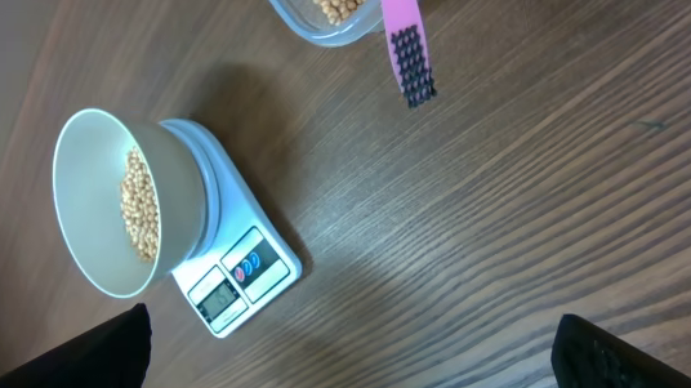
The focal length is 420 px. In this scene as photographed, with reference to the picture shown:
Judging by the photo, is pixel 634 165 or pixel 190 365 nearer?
pixel 634 165

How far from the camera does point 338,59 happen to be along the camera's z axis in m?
0.333

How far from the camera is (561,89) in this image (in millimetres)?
252

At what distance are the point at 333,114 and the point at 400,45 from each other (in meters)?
0.139

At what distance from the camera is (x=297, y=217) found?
0.384m

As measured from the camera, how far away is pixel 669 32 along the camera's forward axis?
0.721 feet

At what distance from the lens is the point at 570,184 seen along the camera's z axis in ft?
0.850

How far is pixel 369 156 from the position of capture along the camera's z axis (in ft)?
1.094

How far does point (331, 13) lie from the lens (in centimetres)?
28.6

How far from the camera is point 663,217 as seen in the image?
23.6cm

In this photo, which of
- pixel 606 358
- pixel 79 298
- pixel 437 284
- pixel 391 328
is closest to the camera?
pixel 606 358

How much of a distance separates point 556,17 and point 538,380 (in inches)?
9.53

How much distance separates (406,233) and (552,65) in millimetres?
156

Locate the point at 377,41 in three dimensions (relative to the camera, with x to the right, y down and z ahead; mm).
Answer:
(24, -115, 313)

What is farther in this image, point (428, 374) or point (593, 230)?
point (428, 374)

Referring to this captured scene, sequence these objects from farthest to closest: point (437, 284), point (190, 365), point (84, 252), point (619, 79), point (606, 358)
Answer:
point (190, 365) → point (84, 252) → point (437, 284) → point (619, 79) → point (606, 358)

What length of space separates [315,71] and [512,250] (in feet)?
0.683

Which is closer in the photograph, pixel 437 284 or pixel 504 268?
pixel 504 268

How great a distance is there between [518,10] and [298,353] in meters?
0.348

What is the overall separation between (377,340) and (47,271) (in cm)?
61.3

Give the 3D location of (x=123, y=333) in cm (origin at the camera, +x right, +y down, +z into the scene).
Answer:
(-4.5, 2.8, 8.5)

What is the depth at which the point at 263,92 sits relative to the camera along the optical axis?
380mm

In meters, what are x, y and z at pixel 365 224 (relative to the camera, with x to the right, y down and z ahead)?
(0.017, 0.025, 0.346)
